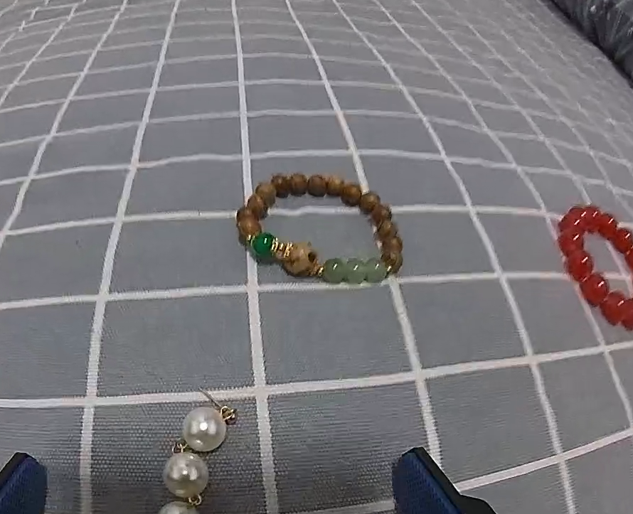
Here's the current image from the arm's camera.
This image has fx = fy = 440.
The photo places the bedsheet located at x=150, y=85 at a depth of 9.0 inches.
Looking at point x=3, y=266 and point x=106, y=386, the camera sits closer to point x=106, y=386.
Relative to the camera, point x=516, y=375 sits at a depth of 5.5 inches.
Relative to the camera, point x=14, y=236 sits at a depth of 5.6 inches.
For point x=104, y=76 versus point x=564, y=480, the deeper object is point x=104, y=76.
